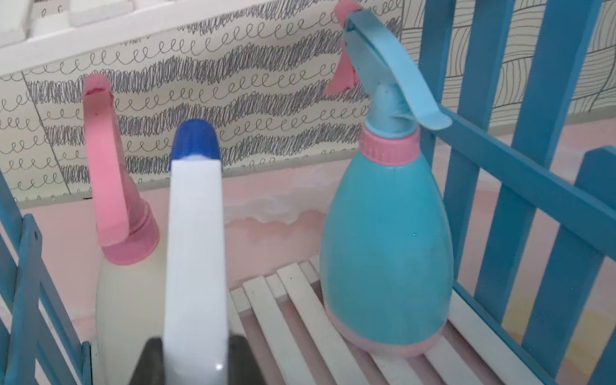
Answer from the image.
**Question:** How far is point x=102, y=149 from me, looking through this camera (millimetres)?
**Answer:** 175

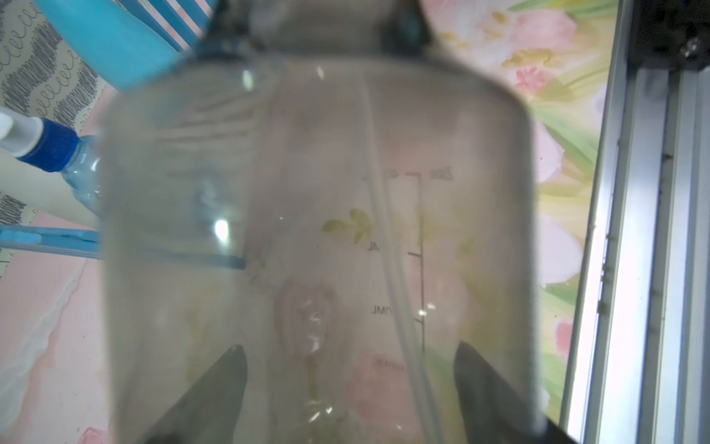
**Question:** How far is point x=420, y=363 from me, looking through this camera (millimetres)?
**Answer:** 83

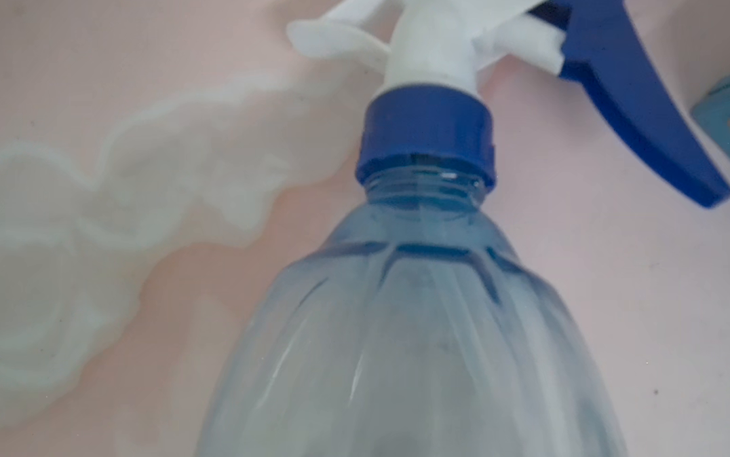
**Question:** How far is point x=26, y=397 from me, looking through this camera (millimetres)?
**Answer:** 142

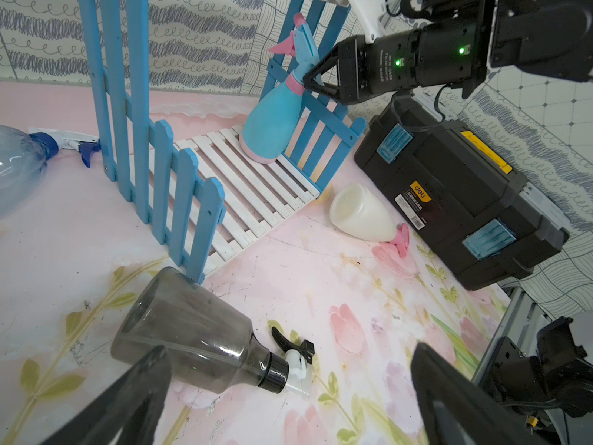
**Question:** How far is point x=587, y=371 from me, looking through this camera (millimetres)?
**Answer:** 320

